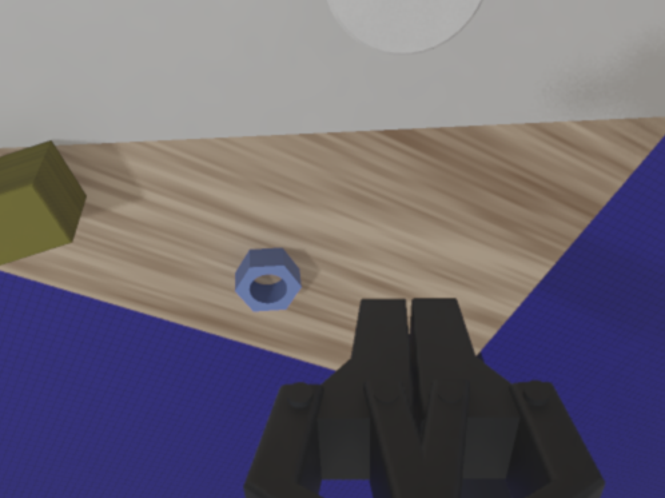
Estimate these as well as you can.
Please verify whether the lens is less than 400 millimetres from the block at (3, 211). Yep.
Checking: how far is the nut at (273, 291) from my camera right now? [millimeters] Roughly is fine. Approx. 334 millimetres.
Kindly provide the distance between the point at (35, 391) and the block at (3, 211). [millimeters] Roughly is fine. Approx. 1038 millimetres.
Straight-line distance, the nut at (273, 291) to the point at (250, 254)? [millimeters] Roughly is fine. Approx. 23 millimetres.
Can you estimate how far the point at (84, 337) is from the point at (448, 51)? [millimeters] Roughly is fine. Approx. 987 millimetres.
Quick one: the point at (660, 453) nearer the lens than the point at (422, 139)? Nope.
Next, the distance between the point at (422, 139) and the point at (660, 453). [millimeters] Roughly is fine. Approx. 1445 millimetres.
